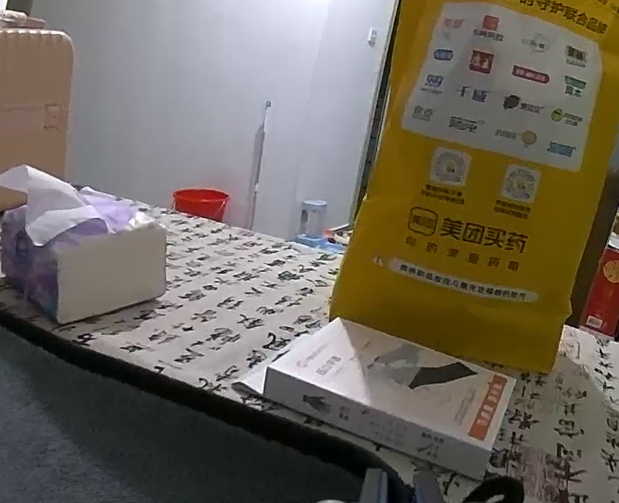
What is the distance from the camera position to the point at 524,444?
288 mm

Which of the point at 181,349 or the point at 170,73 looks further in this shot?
the point at 170,73

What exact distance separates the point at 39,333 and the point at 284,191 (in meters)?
2.659

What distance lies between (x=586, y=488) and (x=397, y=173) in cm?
23.2

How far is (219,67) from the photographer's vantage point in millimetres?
2974

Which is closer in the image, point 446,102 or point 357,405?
point 357,405

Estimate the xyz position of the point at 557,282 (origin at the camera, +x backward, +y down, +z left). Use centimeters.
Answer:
(-35.5, 1.8, -17.4)

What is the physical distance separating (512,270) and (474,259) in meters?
0.028

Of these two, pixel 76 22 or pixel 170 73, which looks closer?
pixel 170 73

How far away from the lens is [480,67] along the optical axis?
1.017 feet

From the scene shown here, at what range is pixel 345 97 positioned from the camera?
3109 mm

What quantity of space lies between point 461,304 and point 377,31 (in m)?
3.202

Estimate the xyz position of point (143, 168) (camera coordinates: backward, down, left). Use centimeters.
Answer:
(-336.9, -55.7, 107.4)

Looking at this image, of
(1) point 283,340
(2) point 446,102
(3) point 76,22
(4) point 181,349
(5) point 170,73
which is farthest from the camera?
(3) point 76,22

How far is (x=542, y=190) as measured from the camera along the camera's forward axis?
12.96 inches

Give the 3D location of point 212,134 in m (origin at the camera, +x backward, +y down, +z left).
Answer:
(-3.072, -0.685, 0.574)

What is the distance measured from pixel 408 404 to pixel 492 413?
0.158ft

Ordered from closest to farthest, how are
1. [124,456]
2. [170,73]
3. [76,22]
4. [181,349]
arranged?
1. [124,456]
2. [181,349]
3. [170,73]
4. [76,22]

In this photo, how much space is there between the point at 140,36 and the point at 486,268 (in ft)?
11.290

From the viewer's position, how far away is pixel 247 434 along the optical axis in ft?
0.791

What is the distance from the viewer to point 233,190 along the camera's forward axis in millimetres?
3068

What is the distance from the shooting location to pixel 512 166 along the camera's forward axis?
0.327 meters

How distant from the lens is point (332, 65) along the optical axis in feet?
9.406
